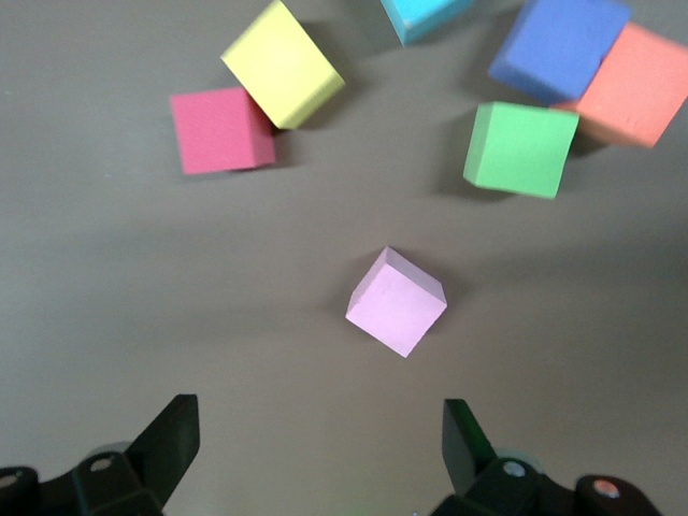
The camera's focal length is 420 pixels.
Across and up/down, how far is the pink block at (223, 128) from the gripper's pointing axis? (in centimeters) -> left: 8.6 cm, up: 15.1 cm
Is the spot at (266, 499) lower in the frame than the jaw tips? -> yes
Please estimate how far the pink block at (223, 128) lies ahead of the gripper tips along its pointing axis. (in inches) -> 6.7 in
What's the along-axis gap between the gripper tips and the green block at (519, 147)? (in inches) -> 5.8 in
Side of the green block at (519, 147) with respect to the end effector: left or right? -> right
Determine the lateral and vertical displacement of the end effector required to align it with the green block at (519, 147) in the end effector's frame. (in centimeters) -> right: 13.5 cm, up: 13.3 cm
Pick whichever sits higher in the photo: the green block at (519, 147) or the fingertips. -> the green block at (519, 147)
